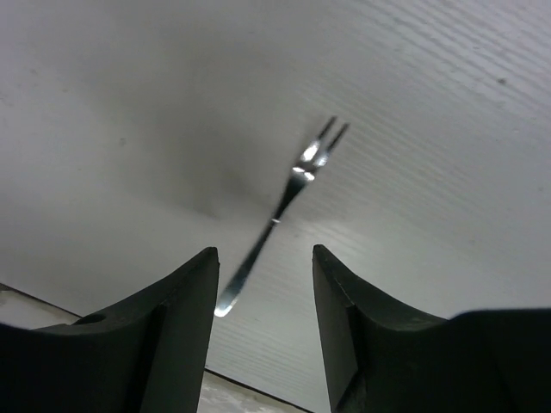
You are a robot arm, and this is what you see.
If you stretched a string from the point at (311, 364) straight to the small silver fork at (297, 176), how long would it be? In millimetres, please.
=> 122
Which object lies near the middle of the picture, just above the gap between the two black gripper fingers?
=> It is a small metal fork with two prongs.
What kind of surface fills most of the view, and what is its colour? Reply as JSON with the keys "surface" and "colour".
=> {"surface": "flat tabletop-like surface", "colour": "pale grey or white"}
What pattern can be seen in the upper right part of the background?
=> Faint, wood-grain-like parallel lines
